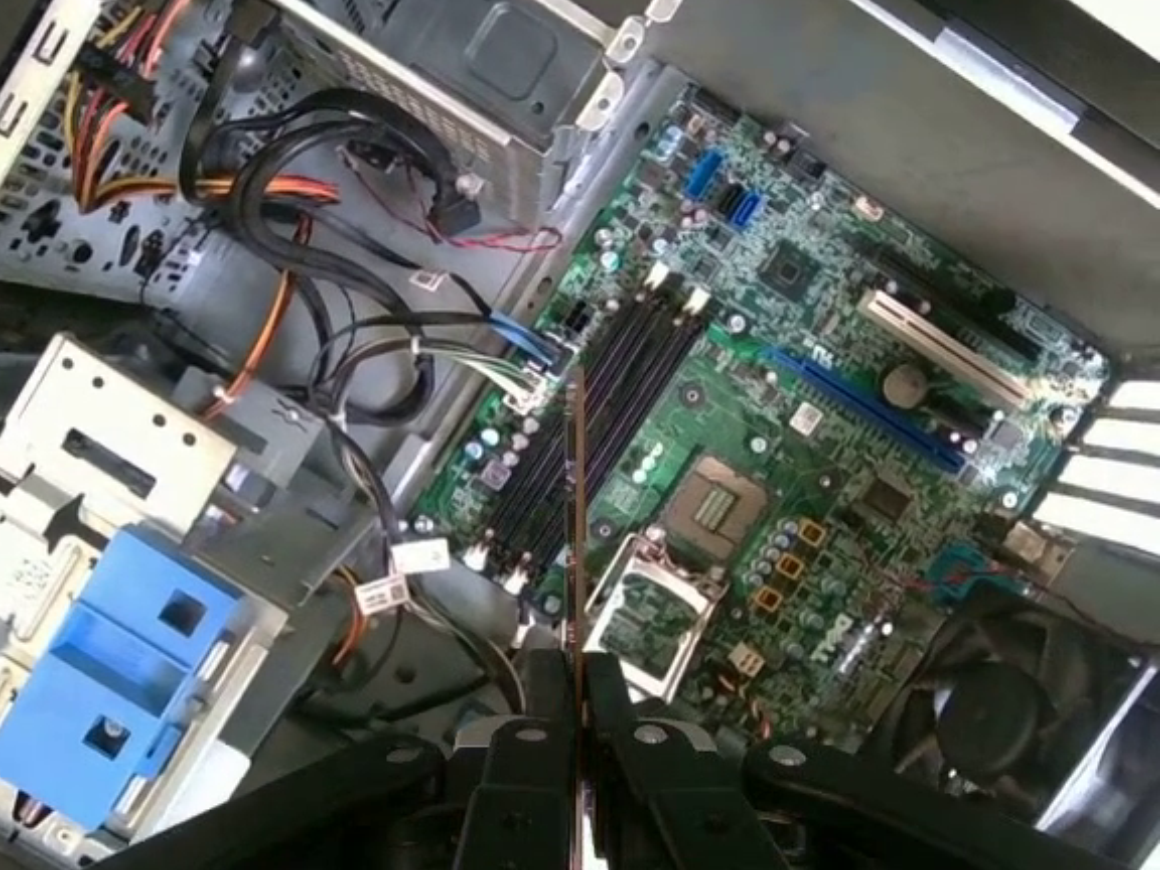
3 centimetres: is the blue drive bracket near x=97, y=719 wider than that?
yep

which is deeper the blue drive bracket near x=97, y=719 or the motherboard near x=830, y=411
the motherboard

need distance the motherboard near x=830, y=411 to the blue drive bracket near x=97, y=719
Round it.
approximately 13 inches

